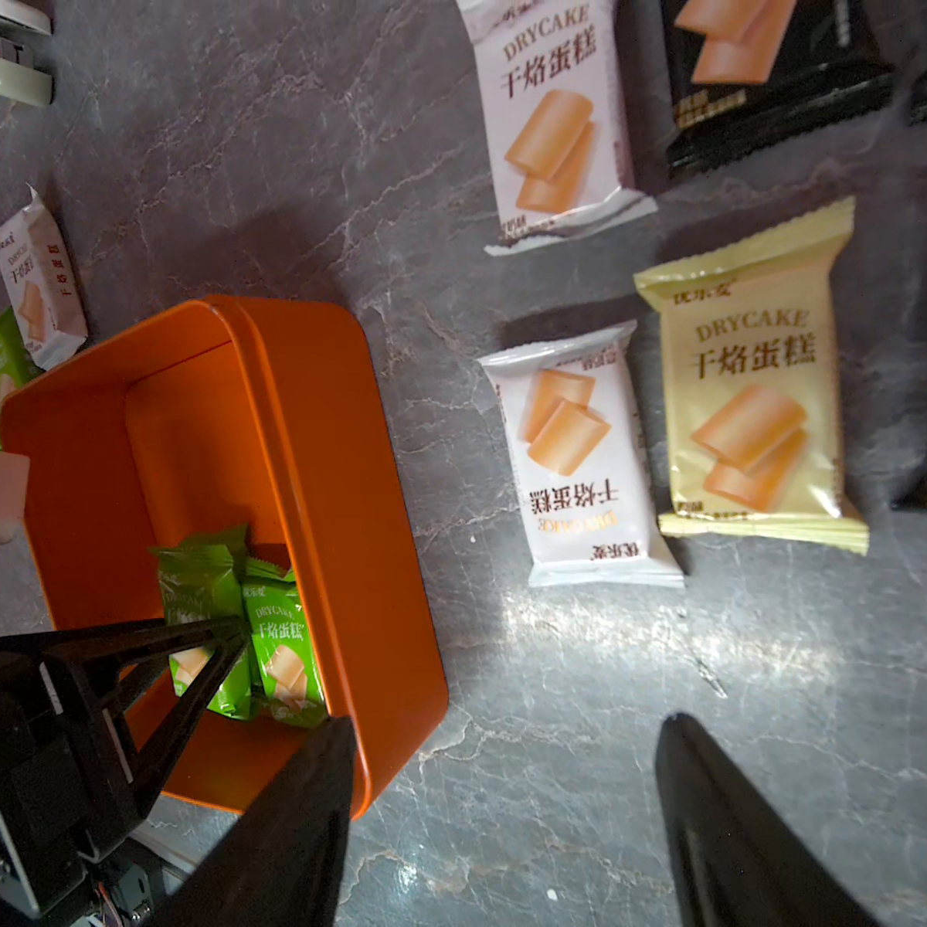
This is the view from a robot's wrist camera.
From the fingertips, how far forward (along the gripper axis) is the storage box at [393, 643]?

0.088 metres.

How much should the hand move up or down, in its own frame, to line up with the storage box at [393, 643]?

Down: 0.064 metres.

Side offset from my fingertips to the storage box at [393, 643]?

Left: 0.042 metres.

